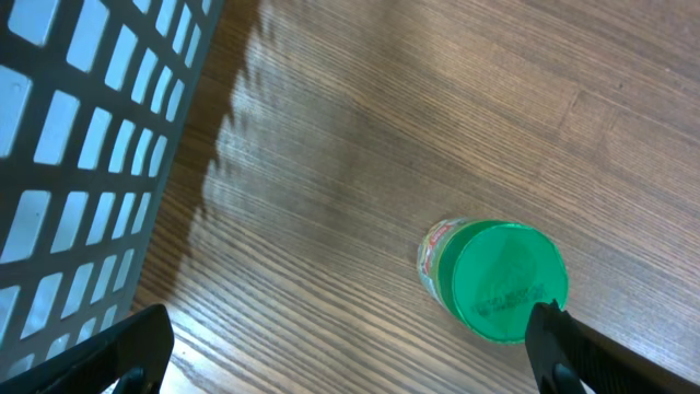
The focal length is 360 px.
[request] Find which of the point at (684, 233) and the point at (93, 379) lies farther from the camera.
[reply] point at (684, 233)
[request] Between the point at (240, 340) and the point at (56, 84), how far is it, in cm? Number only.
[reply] 21.0
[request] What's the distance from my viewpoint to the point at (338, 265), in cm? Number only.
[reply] 27.3
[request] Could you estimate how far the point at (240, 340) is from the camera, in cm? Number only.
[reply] 26.9
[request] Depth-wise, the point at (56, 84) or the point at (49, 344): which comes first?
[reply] point at (56, 84)
